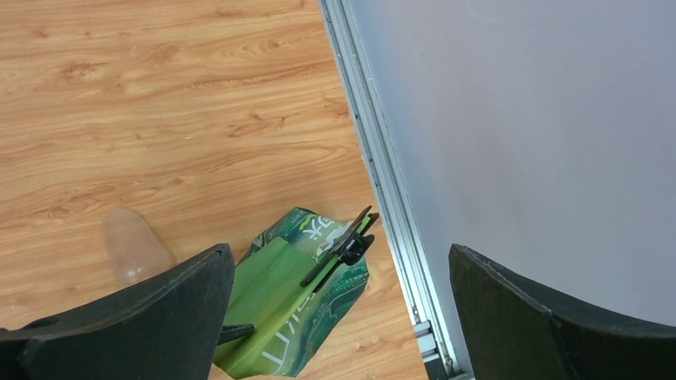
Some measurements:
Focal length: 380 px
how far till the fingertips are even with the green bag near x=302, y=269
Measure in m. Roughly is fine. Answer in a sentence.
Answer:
The gripper's remaining advance to be level with the green bag near x=302, y=269 is 0.09 m.
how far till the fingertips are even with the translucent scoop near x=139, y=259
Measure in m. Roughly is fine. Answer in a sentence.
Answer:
The gripper's remaining advance to be level with the translucent scoop near x=139, y=259 is 0.17 m.
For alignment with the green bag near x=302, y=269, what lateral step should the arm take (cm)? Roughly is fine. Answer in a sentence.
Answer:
The lateral shift required before the jaws line up with the green bag near x=302, y=269 is 4 cm left.
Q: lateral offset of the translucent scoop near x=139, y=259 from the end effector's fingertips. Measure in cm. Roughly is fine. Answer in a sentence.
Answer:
The left-right offset of the translucent scoop near x=139, y=259 with respect to the end effector is 26 cm left.
